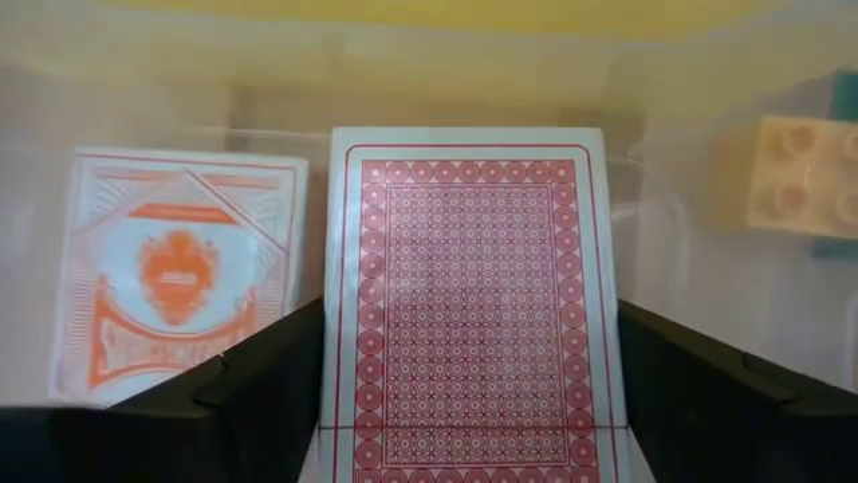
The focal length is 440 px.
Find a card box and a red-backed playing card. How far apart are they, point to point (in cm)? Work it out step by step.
Card box: at (181, 289), depth ≈ 11.7 cm
Red-backed playing card: at (472, 302), depth ≈ 9.7 cm
Gap in the image plane ≈ 7.7 cm
Depth gap = 11.7 - 9.7 = 2.0 cm
Straight-line distance = √(gap in the image plane² + depth gap²) = √(7.7² + 2.0²) = 8.0 cm
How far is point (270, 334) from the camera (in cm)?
8.2
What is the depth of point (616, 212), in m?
0.135
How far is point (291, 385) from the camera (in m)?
0.078
